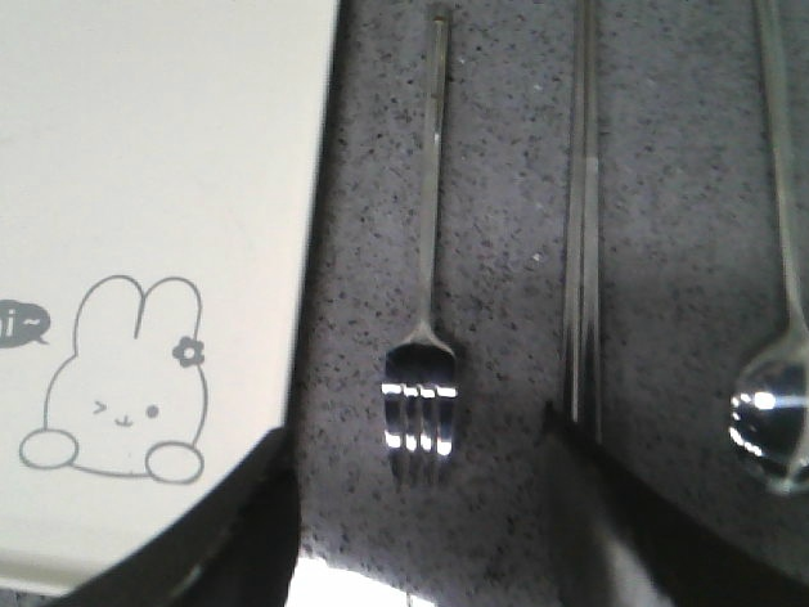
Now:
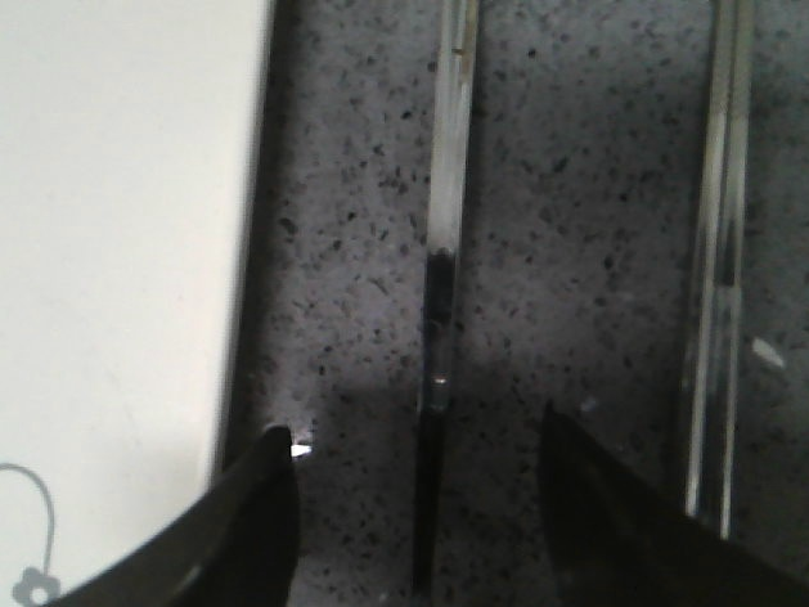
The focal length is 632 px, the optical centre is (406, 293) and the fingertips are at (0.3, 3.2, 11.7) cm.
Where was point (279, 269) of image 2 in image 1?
[338, 165]
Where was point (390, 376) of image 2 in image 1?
[403, 222]
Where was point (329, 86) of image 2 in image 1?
[366, 68]
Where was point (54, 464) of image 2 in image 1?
[202, 275]
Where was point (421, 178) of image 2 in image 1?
[418, 114]
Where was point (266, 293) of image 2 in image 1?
[331, 179]
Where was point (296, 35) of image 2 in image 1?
[347, 43]
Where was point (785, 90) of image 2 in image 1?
[618, 61]
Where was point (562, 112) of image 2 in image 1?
[496, 77]
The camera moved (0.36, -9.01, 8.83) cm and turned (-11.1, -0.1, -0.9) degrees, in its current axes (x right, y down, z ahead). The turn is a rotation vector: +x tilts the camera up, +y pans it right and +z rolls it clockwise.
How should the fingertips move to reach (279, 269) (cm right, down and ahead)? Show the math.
In image 1: (338, 165)
Lens distortion: small
Corrected for the turn = (338, 165) rotated by (11.1, 0.1, 0.9) degrees = (338, 29)
Parallax in y = 29 - 269 = -240 px
Pixels from centre = 29 - 293 = -264 px
Depth = (focal length * move down - pixels from centre * move ahead) / parallax = (632 * (-9.01) - (-264) * 8.83) / (-240) = (-5694.32 - (-2331.12)) / (-240) = -3363.2 / (-240) = 14.0 cm
Right of the camera = (x - centre x) * depth / focal length = (279 - 406) * 14.0 / 632 = -2.8 cm
Down from the camera = (y - centre y) * depth / focal length = (269 - 293) * 14.0 / 632 = -0.5 cm
Offset = (right, down, depth) - fingertips = (-2.8, -0.5, 14.0) - (0.3, 3.2, 11.7) = (-3.1, -3.7, 2.3) cm
Between the fingers? no
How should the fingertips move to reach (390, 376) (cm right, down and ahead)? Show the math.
In image 1: (403, 222)
Lens distortion: small
Corrected for the turn = (403, 222) rotated by (11.1, 0.1, 0.9) degrees = (406, 94)
Parallax in y = 94 - 376 = -282 px
Pixels from centre = 94 - 293 = -199 px
Depth = (focal length * move down - pixels from centre * move ahead) / parallax = (632 * (-9.01) - (-199) * 8.83) / (-282) = (-5694.32 - (-1757.17)) / (-282) = -3937.15 / (-282) = 14.0 cm
Right of the camera = (x - centre x) * depth / focal length = (390 - 406) * 14.0 / 632 = -0.4 cm
Down from the camera = (y - centre y) * depth / focal length = (376 - 293) * 14.0 / 632 = 1.8 cm
Offset = (right, down, depth) - fingertips = (-0.4, 1.8, 14.0) - (0.3, 3.2, 11.7) = (-0.7, -1.4, 2.3) cm
Between the fingers? no
